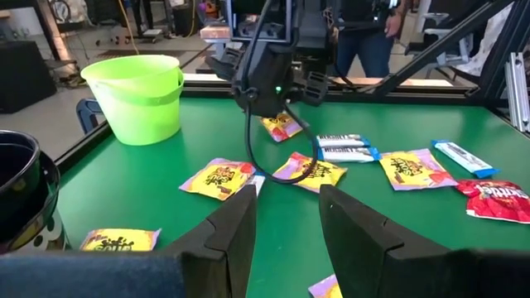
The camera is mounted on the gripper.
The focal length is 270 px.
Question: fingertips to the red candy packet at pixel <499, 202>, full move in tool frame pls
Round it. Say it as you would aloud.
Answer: Right by twenty-five centimetres, down by ten centimetres and forward by seventeen centimetres

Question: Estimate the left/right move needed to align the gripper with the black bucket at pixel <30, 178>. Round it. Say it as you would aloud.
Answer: Left by nineteen centimetres

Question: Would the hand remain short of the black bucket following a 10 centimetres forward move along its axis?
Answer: No

